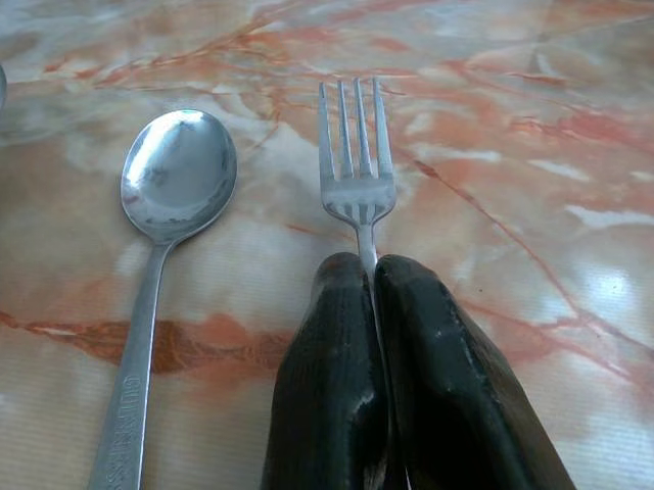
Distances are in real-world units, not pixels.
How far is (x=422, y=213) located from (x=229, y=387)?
0.286 ft

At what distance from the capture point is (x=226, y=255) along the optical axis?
0.135 m

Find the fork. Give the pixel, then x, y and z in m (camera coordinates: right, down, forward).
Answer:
(358, 192), at (0.010, -0.016, 0.137)

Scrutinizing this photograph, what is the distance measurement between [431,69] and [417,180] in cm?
10.4

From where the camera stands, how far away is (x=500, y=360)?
0.069 m

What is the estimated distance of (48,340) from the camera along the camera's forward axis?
4.47 inches

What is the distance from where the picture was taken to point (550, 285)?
12.7 cm

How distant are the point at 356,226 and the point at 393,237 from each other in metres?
0.015

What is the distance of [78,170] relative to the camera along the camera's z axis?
0.165 metres

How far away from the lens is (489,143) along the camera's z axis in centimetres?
18.0

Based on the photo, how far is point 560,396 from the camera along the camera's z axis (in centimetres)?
10.3

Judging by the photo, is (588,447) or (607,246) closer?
(588,447)

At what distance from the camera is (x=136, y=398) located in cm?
9.9

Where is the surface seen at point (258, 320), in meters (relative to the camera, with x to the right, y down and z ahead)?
(-0.020, 0.022, 0.119)

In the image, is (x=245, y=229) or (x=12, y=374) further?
(x=245, y=229)

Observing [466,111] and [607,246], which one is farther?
[466,111]

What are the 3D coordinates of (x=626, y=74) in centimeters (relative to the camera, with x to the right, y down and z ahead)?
(16.8, -9.4, 23.0)

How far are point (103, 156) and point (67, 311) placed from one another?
0.079 metres
